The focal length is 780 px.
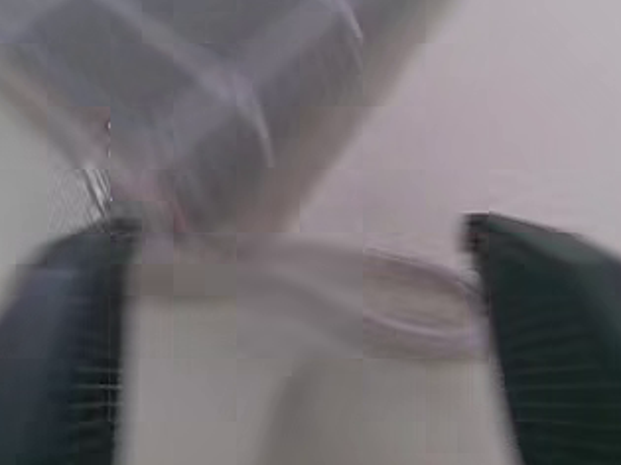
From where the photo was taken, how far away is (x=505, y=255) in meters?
0.09

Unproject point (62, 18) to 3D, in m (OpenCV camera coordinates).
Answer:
(-0.043, -0.037, 0.129)

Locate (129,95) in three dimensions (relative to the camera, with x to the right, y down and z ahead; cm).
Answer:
(-2.9, -2.2, 12.0)

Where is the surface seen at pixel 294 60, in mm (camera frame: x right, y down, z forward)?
(-3, -29, 130)

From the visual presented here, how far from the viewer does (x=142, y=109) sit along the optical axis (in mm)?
119

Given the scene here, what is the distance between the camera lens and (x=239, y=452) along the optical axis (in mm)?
106

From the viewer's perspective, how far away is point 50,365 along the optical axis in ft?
0.21

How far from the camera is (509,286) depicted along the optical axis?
9.1 centimetres

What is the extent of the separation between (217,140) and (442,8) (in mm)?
71

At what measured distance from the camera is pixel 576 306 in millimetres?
78

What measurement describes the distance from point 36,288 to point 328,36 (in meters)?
0.08

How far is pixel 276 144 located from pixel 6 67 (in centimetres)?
4.6

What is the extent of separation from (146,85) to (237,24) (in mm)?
20

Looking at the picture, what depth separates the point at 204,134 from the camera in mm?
118

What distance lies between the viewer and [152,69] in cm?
12.4

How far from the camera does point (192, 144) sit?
4.55 inches

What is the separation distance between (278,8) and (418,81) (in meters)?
0.04
